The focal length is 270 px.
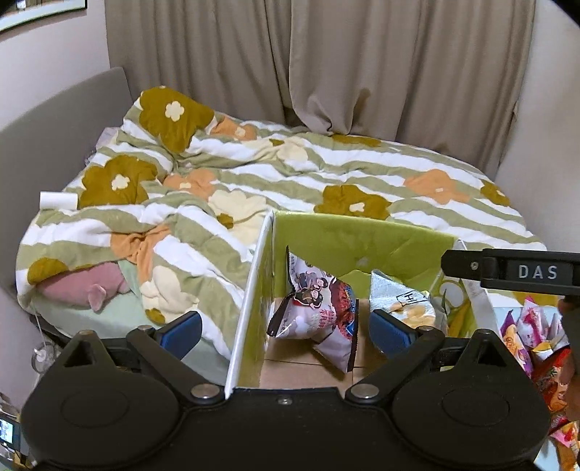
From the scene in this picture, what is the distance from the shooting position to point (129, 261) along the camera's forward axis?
23.05 inches

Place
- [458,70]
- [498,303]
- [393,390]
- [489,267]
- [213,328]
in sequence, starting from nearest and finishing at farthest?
[393,390], [489,267], [213,328], [498,303], [458,70]

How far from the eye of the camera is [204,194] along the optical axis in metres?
0.79

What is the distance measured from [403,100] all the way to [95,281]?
1412 mm

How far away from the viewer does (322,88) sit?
1055 millimetres

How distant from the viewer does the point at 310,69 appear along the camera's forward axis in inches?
38.21

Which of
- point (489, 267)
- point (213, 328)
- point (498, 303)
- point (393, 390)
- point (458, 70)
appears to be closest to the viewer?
point (393, 390)

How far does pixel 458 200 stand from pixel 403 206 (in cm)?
28.6

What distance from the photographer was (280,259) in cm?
31.8

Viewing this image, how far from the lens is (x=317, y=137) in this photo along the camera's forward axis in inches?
40.73

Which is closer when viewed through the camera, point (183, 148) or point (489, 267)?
point (489, 267)

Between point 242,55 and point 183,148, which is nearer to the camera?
point 183,148

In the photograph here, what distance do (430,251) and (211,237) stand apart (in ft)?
1.57

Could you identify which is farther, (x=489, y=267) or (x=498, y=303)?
(x=498, y=303)

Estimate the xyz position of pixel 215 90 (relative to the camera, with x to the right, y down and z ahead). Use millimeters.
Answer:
(-347, -810, 1149)

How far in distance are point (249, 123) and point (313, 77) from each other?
0.37 meters

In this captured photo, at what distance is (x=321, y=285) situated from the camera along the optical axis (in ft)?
0.90

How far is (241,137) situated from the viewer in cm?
99.1

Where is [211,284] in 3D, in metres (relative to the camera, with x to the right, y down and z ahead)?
(-0.154, 0.067, 0.549)

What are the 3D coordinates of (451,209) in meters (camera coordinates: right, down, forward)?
(0.587, -0.149, 0.818)

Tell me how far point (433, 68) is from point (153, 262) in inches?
55.09

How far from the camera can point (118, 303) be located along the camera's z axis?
565 millimetres

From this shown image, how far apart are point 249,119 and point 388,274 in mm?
1210
